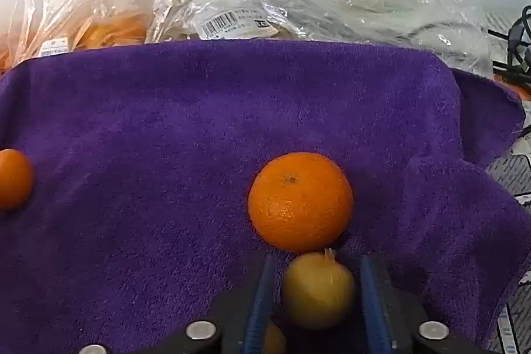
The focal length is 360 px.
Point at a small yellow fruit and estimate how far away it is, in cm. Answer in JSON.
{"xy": [318, 294], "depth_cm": 11.3}
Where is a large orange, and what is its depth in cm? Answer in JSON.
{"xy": [301, 200], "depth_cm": 13.2}
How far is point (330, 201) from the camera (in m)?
0.133
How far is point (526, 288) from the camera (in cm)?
12.7
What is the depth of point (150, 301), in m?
0.133
